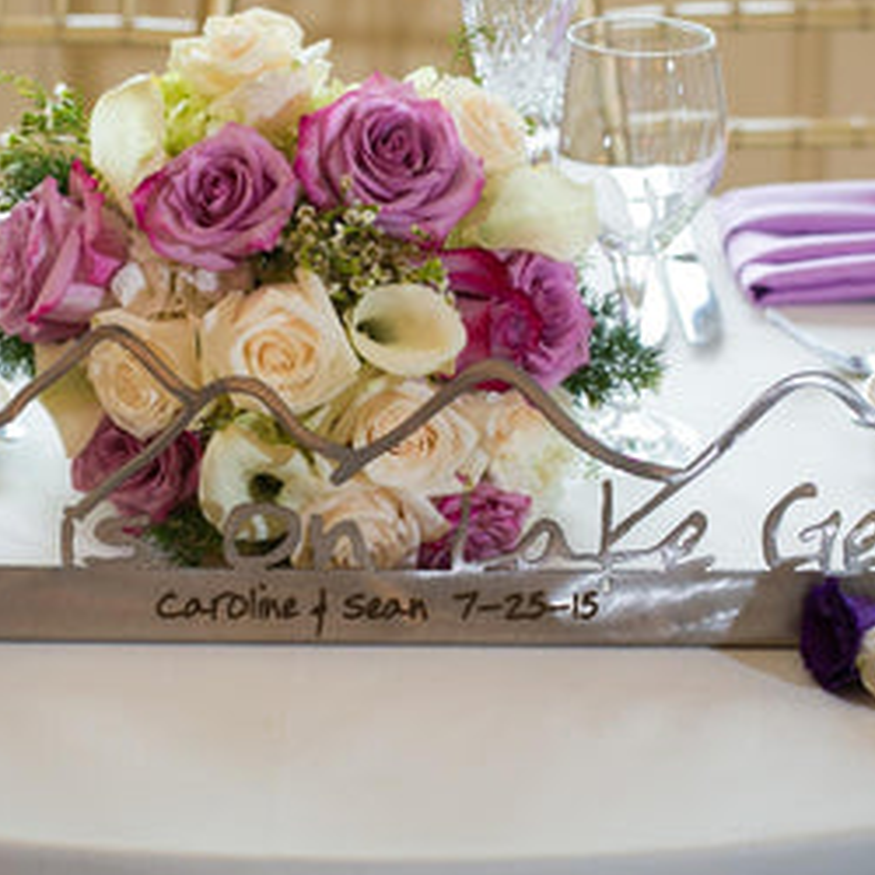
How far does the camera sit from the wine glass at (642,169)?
About 1.59 m
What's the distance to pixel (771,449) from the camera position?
About 1.64 m
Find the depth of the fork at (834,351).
About 1.75 m
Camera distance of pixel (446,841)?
About 1.35 m
